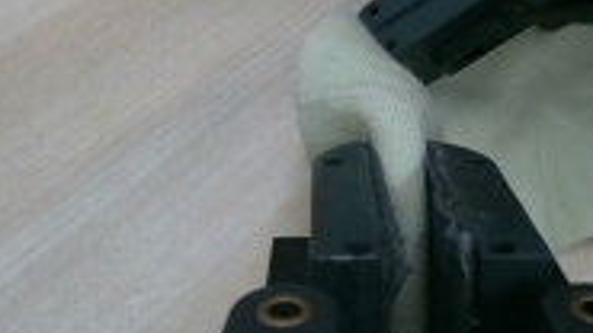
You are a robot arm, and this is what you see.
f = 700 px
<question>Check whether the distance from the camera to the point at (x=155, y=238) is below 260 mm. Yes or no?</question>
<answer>yes</answer>
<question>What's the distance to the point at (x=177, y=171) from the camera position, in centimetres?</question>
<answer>17.6 cm</answer>
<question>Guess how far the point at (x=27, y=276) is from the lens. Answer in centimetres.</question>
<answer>15.8 cm</answer>
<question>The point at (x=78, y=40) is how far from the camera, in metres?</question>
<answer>0.189 m</answer>
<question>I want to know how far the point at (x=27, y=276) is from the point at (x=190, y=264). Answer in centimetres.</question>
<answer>3.5 cm</answer>
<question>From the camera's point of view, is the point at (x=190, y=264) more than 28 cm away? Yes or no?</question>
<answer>no</answer>
